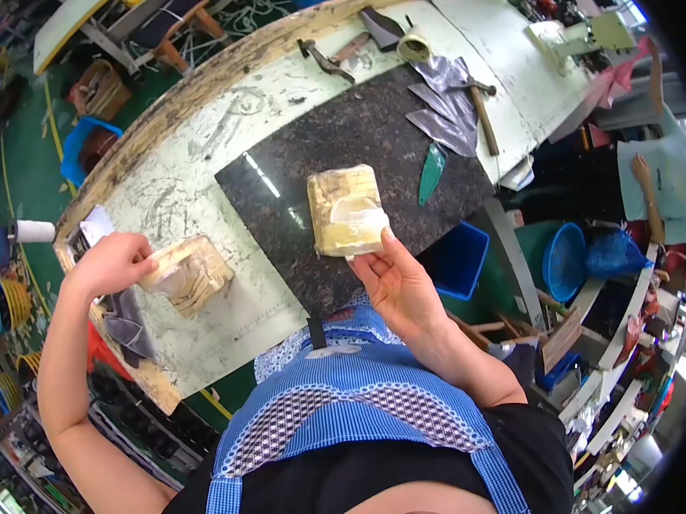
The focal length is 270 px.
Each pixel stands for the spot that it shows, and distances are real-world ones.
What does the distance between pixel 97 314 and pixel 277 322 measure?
45.0 centimetres

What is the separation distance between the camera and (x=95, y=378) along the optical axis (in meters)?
0.781

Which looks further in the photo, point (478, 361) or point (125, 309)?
point (125, 309)

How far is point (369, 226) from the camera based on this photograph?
30.2 cm

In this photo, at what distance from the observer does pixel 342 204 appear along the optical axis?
1.137ft

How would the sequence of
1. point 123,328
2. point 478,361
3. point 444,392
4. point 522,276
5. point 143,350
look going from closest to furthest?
1. point 444,392
2. point 478,361
3. point 123,328
4. point 143,350
5. point 522,276

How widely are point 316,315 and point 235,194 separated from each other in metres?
0.282

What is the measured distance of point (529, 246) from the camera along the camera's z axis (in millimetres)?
1462

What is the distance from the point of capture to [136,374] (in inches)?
17.09

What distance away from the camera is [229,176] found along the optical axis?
461 millimetres

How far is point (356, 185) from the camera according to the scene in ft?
1.236

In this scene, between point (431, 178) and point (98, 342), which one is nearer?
point (431, 178)

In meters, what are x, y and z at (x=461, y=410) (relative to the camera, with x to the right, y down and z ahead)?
(0.121, 0.149, 0.213)

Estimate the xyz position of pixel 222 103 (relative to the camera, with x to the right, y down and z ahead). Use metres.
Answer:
(-0.246, -0.326, 0.452)

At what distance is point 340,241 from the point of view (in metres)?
0.305

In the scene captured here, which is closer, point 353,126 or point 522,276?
point 353,126

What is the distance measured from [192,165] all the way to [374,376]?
1.668ft

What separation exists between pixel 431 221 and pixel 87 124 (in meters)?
1.697

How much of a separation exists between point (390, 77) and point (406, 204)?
11.13 inches

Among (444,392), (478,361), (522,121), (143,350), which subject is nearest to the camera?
(444,392)

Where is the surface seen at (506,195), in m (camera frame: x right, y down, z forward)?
(0.480, -0.173, 0.652)

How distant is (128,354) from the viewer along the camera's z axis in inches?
17.35

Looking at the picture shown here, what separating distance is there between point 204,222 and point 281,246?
17.3cm
